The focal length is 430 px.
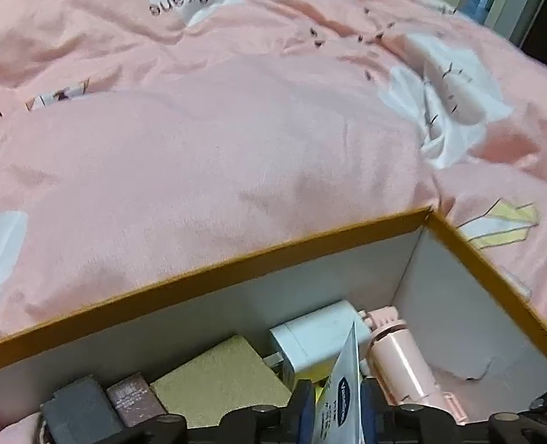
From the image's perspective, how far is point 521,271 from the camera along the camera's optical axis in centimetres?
26.8

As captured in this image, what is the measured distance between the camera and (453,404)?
258 mm

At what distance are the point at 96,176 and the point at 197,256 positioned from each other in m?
0.121

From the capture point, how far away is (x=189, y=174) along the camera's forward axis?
29.1cm

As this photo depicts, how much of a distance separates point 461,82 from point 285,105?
0.586 feet

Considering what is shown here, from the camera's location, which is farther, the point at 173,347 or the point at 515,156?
the point at 515,156

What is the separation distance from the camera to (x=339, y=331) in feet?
0.824

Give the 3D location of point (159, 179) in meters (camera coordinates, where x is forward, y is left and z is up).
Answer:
(0.292, 0.079, 0.030)

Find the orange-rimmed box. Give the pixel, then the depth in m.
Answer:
[165, 288], 0.190 m

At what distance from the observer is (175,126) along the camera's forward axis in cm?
32.9

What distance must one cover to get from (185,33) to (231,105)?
0.263 m

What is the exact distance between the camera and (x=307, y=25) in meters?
0.535

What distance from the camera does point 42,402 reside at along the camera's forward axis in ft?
0.607

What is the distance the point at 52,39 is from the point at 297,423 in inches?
21.69

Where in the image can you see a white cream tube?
(338,422)

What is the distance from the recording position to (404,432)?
9.4cm

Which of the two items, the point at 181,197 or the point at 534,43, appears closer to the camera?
the point at 181,197

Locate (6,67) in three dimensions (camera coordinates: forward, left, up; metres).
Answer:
(0.440, 0.335, 0.201)

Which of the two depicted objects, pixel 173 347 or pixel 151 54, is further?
pixel 151 54
